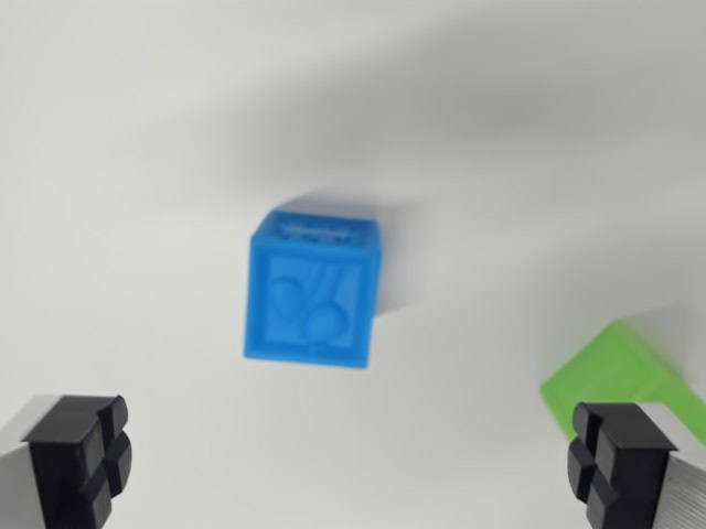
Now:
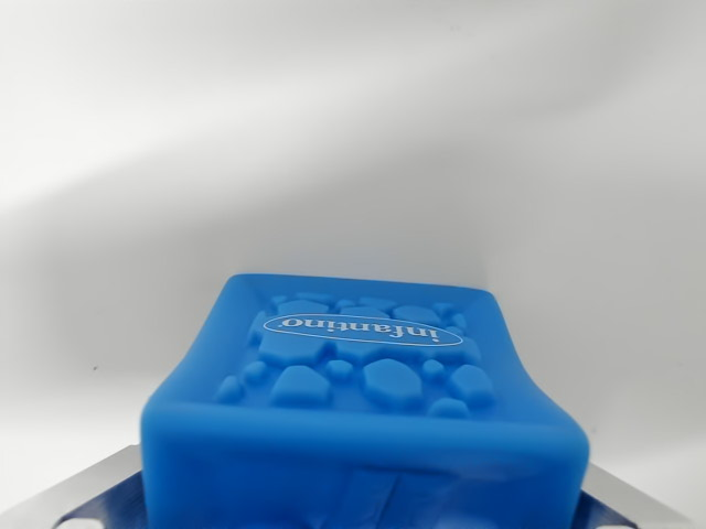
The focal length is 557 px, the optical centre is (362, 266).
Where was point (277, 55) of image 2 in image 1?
[291, 124]
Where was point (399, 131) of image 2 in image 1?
[339, 155]
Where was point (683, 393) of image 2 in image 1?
[461, 271]
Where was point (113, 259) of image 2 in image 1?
[219, 204]
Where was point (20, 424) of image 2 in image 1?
[171, 278]
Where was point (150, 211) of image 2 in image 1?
[236, 184]
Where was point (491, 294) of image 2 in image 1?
[377, 223]
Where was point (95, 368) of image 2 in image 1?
[207, 253]
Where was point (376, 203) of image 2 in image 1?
[329, 183]
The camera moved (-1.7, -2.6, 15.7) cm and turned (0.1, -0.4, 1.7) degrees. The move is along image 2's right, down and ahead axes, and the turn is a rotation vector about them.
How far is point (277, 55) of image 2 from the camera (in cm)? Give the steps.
Same point in image 1: (291, 124)
Lens distortion: small
Without the rotation = (291, 124) rotated by (-0.1, 0.4, -1.7) degrees = (291, 127)
Disparity in y = 127 - 55 = 72 px
Pixels from centre = 127 - 266 = -139 px
Depth = (focal length * move down - pixels from centre * move ahead) / disparity = (557 * (-2.6) - (-139) * 15.7) / 72 = (-1448.2 - (-2182.3)) / 72 = 734.1 / 72 = 10.2 cm
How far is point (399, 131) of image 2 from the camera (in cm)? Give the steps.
Same point in image 1: (339, 155)
Lens distortion: small
Without the rotation = (339, 155) rotated by (-0.1, 0.4, -1.7) degrees = (340, 157)
Disparity in x = 340 - 399 = -59 px
Pixels from centre = 340 - 362 = -22 px
Depth = (focal length * move right - pixels from centre * move ahead) / disparity = (557 * (-1.7) - (-22) * 15.7) / (-59) = (-946.9 - (-345.4)) / (-59) = -601.5 / (-59) = 10.2 cm
